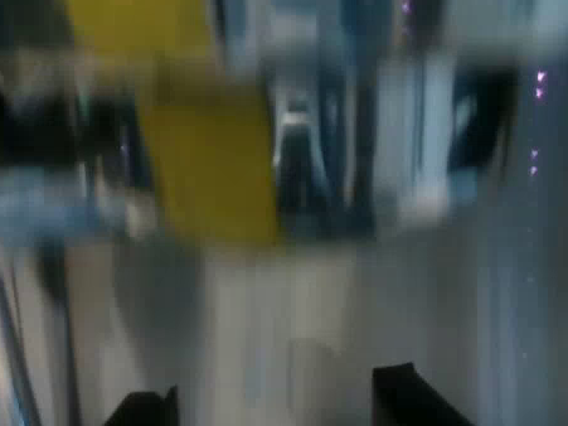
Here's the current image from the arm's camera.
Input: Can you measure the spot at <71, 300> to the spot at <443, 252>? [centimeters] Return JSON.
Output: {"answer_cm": 9.1}
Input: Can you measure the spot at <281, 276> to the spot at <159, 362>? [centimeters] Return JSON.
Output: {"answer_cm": 4.1}
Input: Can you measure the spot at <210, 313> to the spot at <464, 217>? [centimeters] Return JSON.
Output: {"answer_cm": 6.3}
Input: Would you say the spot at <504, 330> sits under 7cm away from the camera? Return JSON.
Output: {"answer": false}
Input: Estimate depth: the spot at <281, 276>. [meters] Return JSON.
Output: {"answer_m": 0.178}
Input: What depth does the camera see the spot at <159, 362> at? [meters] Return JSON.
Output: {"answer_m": 0.192}
